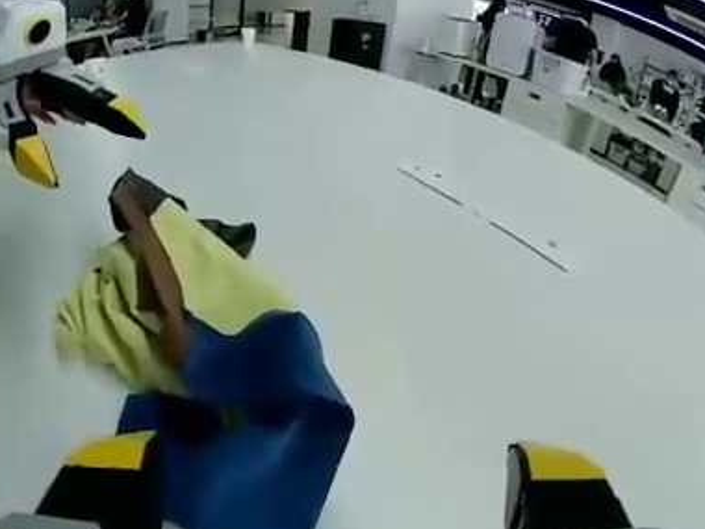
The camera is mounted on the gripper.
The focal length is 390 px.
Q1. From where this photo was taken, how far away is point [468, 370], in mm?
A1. 284 millimetres.

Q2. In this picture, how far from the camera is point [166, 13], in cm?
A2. 382.8 centimetres.

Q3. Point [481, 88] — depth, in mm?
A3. 2737 millimetres.

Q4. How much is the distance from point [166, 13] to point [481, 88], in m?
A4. 3.988 metres.

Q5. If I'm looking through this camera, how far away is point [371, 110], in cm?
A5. 81.8 centimetres.

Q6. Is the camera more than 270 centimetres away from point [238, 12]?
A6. Yes.

